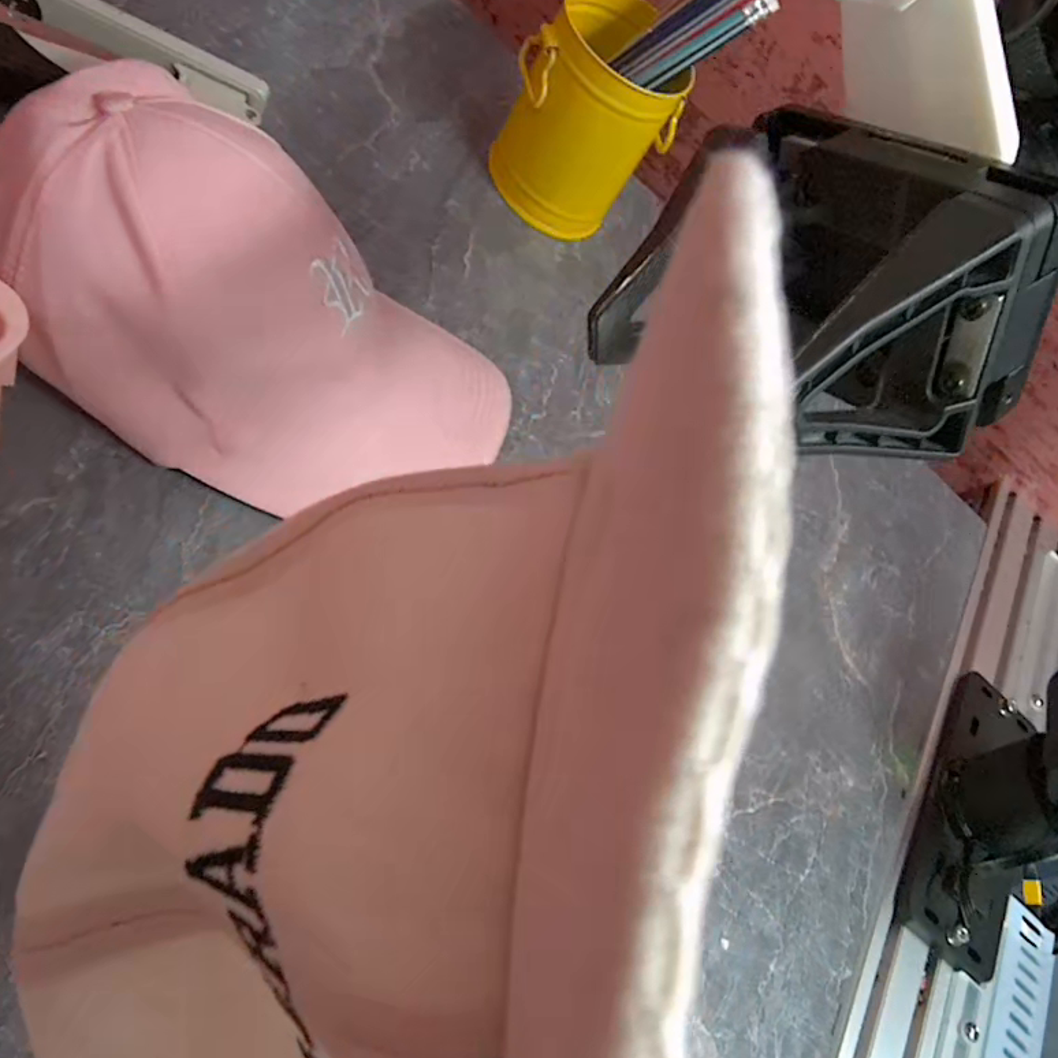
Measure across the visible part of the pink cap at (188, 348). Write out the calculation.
Physical size: about 13.8 cm
Edge pixels: (110, 427), (328, 208)
Apparent size = sqrt((328 - 110)^2 + (427 - 208)^2) = 309 px
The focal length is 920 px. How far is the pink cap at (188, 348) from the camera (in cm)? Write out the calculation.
Depth = focal length * physical size / apparent size = 920 * 13.8 / 309 = 41.1 cm
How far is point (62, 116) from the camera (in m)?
0.387
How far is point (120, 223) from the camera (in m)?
0.380
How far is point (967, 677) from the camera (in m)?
0.648
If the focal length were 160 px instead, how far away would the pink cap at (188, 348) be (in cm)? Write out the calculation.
Depth = focal length * physical size / apparent size = 160 * 13.8 / 309 = 7.1 cm
